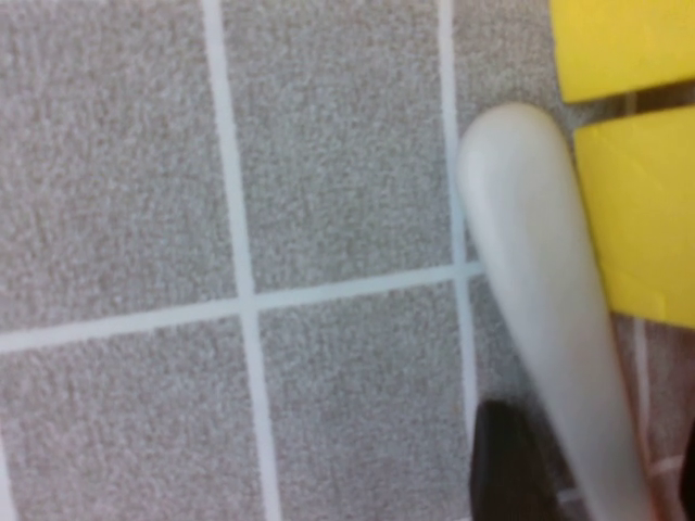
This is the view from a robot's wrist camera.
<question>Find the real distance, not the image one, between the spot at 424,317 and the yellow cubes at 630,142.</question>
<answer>Estimated: 43 mm.</answer>
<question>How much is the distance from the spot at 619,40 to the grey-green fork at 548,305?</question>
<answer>About 42 mm, straight-line.</answer>
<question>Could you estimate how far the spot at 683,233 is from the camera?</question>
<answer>Its depth is about 98 mm.</answer>
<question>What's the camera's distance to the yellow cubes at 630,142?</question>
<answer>I'd say 101 mm.</answer>
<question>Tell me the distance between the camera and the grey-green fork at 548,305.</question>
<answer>I'd estimate 105 mm.</answer>
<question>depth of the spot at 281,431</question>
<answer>111 mm from the camera.</answer>
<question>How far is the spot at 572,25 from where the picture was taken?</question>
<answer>I'd estimate 109 mm.</answer>
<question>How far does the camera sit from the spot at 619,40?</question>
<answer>About 103 mm.</answer>
